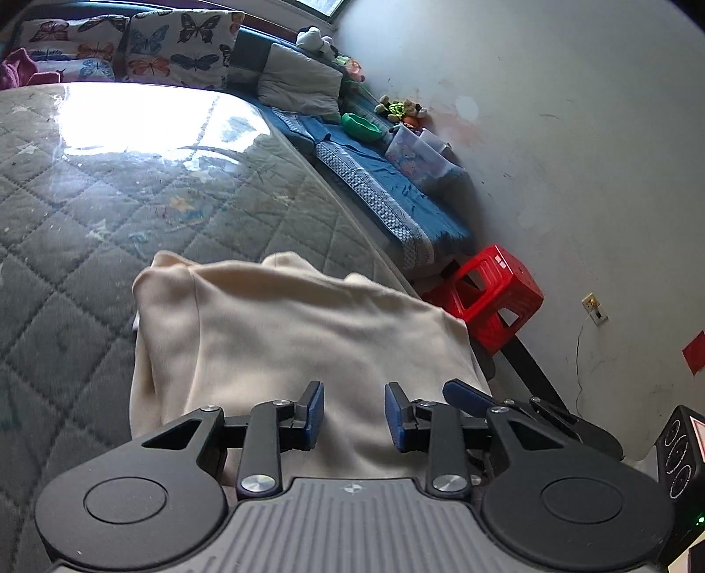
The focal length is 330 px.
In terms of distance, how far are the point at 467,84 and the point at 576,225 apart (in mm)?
1141

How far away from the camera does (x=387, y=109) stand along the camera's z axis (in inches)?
77.28

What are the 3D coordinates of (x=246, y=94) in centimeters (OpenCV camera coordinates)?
(-61.7, -122.6, 151.8)

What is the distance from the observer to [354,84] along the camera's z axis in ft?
6.573

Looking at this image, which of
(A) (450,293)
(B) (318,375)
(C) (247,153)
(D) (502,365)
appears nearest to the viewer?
(B) (318,375)

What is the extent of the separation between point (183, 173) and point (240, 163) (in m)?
0.086

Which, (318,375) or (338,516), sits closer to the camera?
(338,516)

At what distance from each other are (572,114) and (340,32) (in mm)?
2115

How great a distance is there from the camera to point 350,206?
1.511 metres

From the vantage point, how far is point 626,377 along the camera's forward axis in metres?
1.447

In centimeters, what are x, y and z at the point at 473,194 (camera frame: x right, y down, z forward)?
(74.8, -71.7, 188.5)

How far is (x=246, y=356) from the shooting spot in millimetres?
161

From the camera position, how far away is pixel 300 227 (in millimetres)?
322

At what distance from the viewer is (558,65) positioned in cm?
127.5

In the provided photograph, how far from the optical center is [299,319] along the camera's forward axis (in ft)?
0.660

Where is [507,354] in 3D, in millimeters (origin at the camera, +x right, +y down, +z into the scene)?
(986, 297, 1932)

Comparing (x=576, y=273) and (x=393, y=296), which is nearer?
(x=393, y=296)

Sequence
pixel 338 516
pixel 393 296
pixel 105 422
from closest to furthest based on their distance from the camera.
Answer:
pixel 338 516, pixel 105 422, pixel 393 296

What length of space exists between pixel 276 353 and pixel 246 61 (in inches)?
80.45

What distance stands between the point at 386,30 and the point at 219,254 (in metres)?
2.792

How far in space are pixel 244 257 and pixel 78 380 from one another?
0.161 meters

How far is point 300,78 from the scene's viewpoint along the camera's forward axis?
1665mm

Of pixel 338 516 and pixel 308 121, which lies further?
pixel 308 121
